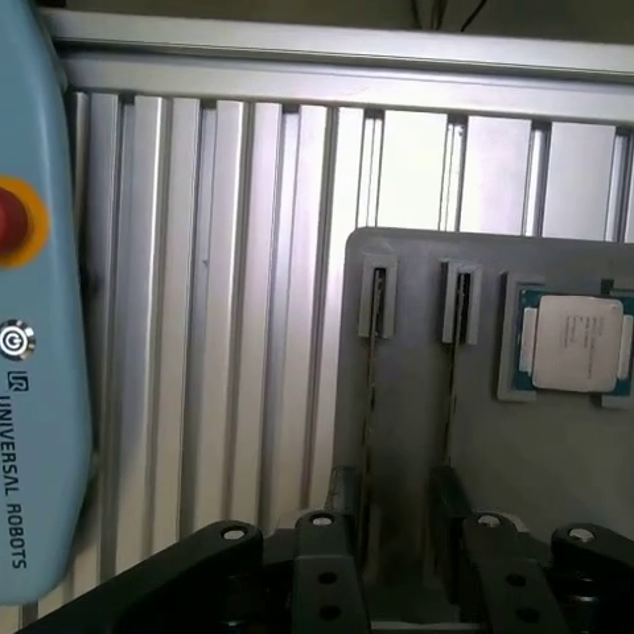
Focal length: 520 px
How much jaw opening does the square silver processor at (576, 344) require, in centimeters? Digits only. 3.8
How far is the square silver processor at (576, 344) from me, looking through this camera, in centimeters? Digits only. 23.0
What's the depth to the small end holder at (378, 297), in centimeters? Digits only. 22.3
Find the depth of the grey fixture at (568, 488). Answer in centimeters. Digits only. 24.7
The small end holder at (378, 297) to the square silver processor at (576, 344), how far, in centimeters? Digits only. 9.1
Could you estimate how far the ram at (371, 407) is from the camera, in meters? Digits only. 0.246
